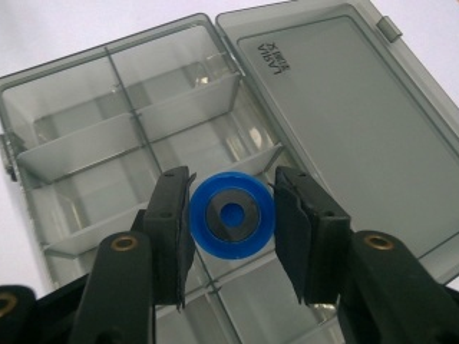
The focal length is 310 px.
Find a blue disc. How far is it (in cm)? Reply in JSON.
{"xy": [237, 182], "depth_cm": 8.9}
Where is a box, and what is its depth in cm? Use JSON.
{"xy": [294, 86], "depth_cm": 21.4}
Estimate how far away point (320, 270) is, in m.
0.070
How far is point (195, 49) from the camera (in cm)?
21.1
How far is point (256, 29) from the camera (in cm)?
22.1
